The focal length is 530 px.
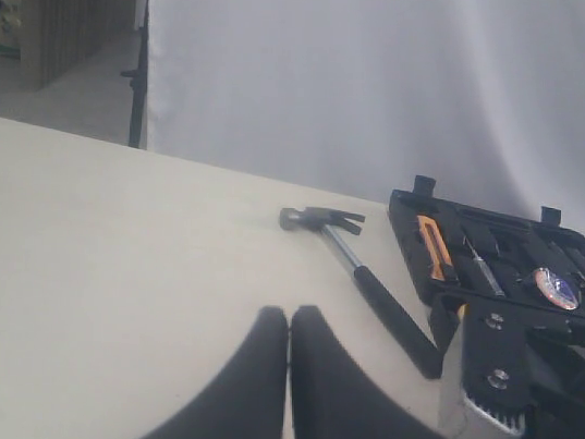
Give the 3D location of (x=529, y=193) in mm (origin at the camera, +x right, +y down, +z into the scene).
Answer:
(300, -33, 681)

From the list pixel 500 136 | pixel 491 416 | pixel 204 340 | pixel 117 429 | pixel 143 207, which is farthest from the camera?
pixel 500 136

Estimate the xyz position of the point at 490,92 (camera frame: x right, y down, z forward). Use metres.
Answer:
(0.240, -0.155, 0.651)

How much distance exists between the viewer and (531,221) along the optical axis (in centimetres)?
62.7

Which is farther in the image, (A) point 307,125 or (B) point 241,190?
(A) point 307,125

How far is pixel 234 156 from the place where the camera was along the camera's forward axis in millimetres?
734

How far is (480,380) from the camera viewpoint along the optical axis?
0.26 metres

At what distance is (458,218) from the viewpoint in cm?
58.5

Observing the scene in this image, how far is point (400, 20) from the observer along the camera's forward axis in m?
0.63

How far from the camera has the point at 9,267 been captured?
1.250 feet

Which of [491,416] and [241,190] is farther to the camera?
[241,190]

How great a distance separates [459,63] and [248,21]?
10.15 inches

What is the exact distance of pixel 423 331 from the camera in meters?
0.43

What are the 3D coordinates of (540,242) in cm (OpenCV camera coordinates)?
(26.8, 2.5, 58.2)

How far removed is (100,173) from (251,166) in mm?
252

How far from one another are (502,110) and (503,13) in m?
0.11

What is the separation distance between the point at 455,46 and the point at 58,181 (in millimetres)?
465

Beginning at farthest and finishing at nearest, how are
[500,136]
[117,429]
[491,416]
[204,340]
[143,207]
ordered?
[500,136], [143,207], [204,340], [117,429], [491,416]

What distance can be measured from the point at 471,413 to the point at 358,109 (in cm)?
49.8

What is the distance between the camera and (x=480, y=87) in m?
0.65

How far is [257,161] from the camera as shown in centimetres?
73.5

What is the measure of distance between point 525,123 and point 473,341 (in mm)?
467

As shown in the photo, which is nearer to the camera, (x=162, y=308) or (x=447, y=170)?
(x=162, y=308)
